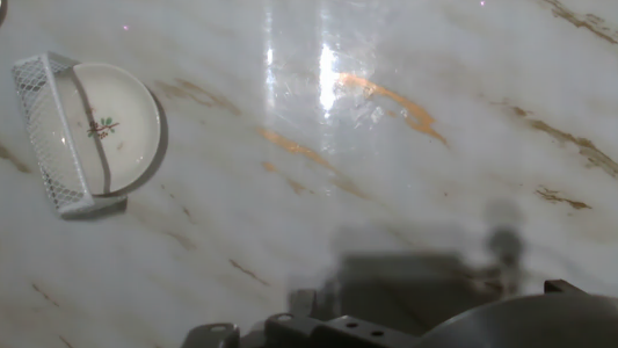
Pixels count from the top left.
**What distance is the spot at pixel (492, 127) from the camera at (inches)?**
16.4

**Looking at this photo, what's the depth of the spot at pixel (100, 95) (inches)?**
16.8

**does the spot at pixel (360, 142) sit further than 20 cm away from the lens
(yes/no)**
yes

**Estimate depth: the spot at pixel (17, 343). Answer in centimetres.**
44.4

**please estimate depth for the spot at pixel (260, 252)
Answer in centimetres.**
43.2

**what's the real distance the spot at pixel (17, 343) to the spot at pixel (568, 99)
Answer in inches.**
19.3

